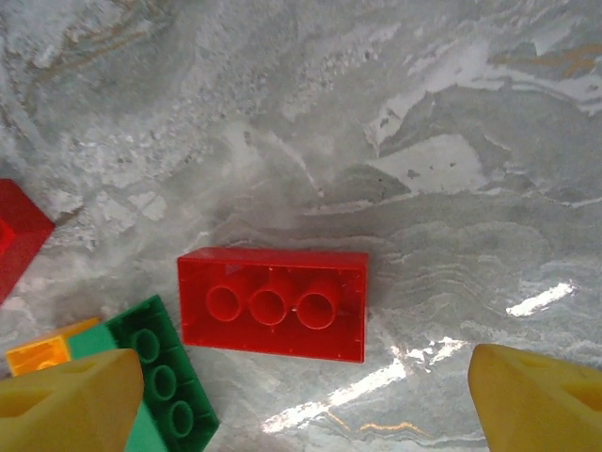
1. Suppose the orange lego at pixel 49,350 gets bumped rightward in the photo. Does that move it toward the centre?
yes
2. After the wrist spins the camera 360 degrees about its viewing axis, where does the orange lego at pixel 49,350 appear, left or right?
left
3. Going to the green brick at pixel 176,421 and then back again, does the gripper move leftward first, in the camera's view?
yes
